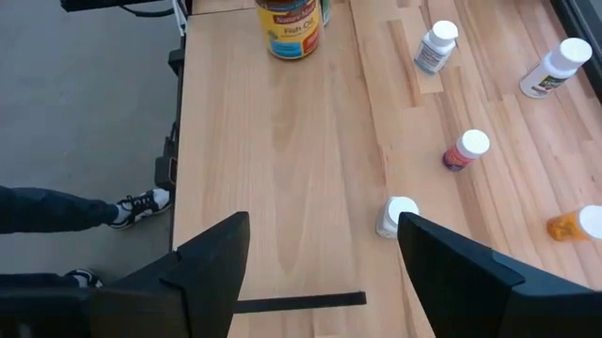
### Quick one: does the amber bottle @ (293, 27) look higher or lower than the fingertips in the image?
higher

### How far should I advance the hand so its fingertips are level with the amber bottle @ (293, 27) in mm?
~291 mm

